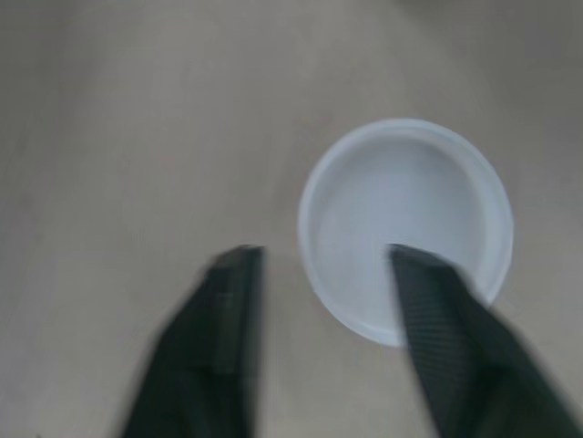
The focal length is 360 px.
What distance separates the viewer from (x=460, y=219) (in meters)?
0.112

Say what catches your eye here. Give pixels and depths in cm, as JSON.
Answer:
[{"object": "round white lid", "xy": [401, 201], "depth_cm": 11.4}]

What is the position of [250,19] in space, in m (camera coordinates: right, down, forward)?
(-0.014, -0.069, 0.123)

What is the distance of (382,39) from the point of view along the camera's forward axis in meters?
0.124

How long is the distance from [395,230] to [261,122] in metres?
0.058

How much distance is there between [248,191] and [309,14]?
0.066 metres

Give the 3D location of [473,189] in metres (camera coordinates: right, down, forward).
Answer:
(0.059, -0.010, 0.115)

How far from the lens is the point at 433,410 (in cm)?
6.8

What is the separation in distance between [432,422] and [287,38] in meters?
0.120

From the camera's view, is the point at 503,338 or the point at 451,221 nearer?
the point at 503,338

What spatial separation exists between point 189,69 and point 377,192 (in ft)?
0.251

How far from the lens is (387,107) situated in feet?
0.396

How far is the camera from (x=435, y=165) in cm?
11.6

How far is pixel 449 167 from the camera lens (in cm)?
11.6

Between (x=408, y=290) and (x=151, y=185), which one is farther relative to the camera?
(x=151, y=185)

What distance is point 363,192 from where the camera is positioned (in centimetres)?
11.5

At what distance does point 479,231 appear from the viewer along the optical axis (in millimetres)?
111

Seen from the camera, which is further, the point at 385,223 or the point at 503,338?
the point at 385,223
